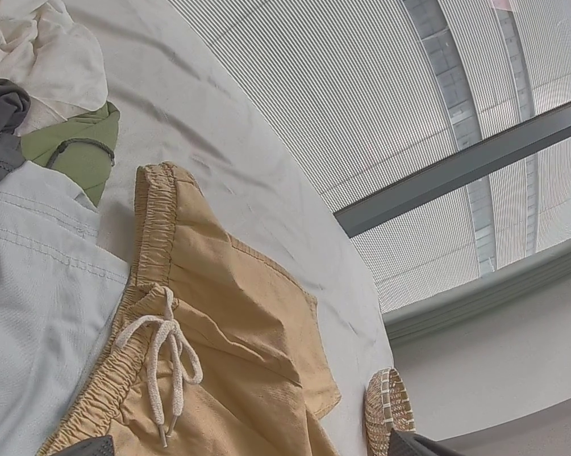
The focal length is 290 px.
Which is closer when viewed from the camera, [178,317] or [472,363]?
[178,317]

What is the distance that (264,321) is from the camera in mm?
288

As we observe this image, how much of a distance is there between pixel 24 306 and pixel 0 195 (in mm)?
74

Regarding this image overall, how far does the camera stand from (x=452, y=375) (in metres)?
1.720

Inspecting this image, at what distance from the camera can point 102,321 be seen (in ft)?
0.627

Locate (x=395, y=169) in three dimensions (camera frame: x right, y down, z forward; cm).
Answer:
(53.9, -29.6, 145.0)

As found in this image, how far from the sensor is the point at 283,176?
903 millimetres

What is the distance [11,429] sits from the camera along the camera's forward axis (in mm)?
93

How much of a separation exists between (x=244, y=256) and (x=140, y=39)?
466 mm

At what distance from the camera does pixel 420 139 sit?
1350 mm

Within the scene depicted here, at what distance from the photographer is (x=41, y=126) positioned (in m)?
0.194

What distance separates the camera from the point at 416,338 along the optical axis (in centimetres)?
197.3

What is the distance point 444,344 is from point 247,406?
207.8cm

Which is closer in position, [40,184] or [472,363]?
[40,184]

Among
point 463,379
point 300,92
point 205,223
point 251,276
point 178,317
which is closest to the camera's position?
point 178,317

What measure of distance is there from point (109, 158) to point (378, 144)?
1.281m

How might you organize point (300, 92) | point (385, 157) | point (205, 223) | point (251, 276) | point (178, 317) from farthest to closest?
point (385, 157) > point (300, 92) > point (251, 276) > point (205, 223) > point (178, 317)

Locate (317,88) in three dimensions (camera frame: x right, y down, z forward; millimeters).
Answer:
(139, -570, 1186)

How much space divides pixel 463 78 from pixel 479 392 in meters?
1.808

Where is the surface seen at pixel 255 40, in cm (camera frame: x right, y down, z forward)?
(-9.3, -71.1, 104.3)

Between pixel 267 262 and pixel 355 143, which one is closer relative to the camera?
pixel 267 262

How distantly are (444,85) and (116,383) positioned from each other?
59.63 inches

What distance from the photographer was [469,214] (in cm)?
153.1
